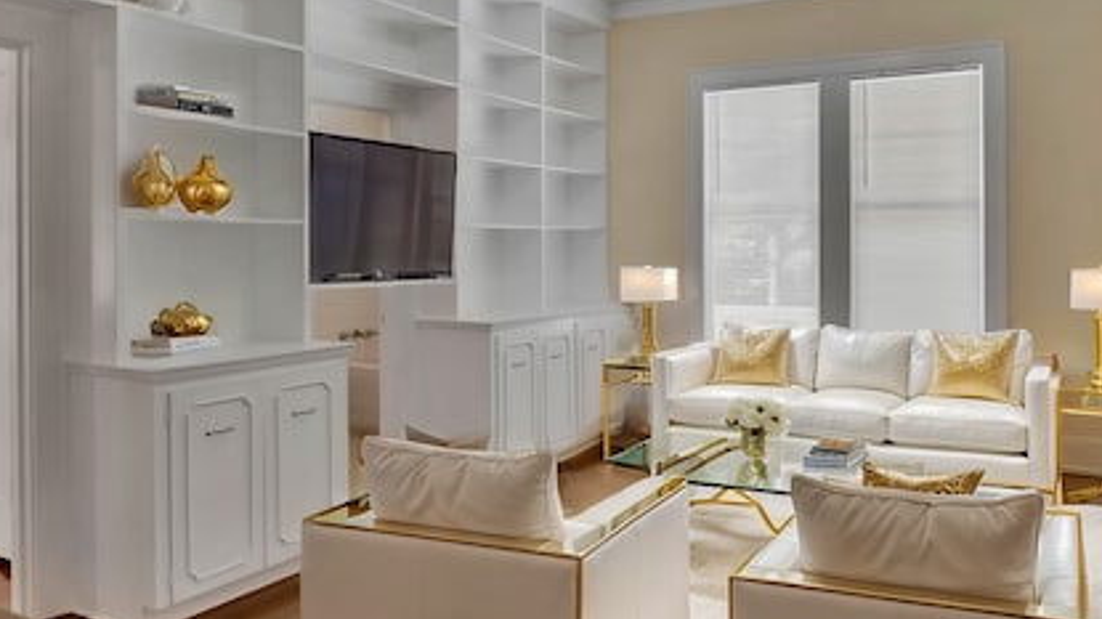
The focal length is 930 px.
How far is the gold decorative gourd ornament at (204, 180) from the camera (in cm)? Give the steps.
Endpoints: (199, 158), (228, 205)
Physical size ≈ 22.2 cm
Apparent size = sqrt((228 - 199)^2 + (205 - 158)^2) = 55 px
Distance = focal length * physical size / apparent size = 930 * 22.2 / 55 = 375.4 cm
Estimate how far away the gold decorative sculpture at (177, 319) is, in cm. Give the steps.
Endpoints: (149, 323), (213, 323)
Physical size ≈ 24.9 cm
Apparent size = 213 - 149 = 64 px
Distance = focal length * physical size / apparent size = 930 * 24.9 / 64 = 361.8 cm
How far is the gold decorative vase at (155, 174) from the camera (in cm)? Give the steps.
Endpoints: (154, 146), (154, 209)
Physical size ≈ 23.5 cm
Apparent size = 209 - 146 = 63 px
Distance = focal length * physical size / apparent size = 930 * 23.5 / 63 = 346.9 cm
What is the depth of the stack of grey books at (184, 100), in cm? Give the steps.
Endpoints: (134, 93), (235, 109)
Physical size ≈ 39.9 cm
Apparent size = sqrt((235 - 134)^2 + (109 - 93)^2) = 102 px
Distance = focal length * physical size / apparent size = 930 * 39.9 / 102 = 363.8 cm
